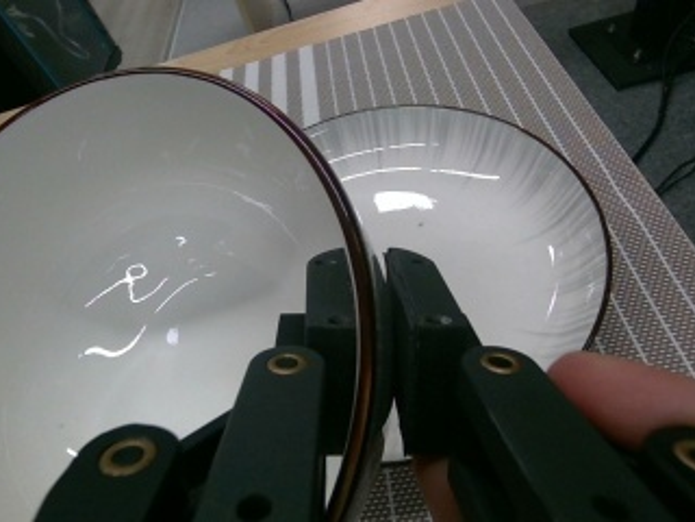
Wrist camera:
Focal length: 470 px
| the striped mat seen at (x=676, y=286) camera range (centimetres) | 19.6 |
| camera range to the tilted bowl seen at (x=109, y=294) (centimetres) | 18.2 |
| the plate seen at (x=478, y=207) range from camera (centimetres) | 23.0 |
| viewer distance to the spot at pixel (x=441, y=257) (centimetres) | 22.0 |
| the spot at pixel (x=381, y=188) z-depth (centimetres) | 25.0 |
| point-to-point distance the tilted bowl seen at (x=109, y=294)–the spot at pixel (x=352, y=140) (centimetres) | 14.5 |
| closer: the spot at pixel (x=481, y=183) or the spot at pixel (x=659, y=153) | spot at pixel (x=481, y=183) |
| Euclidean the plate seen at (x=478, y=207)–the spot at pixel (x=415, y=205) (centimetres) | 3.1 |
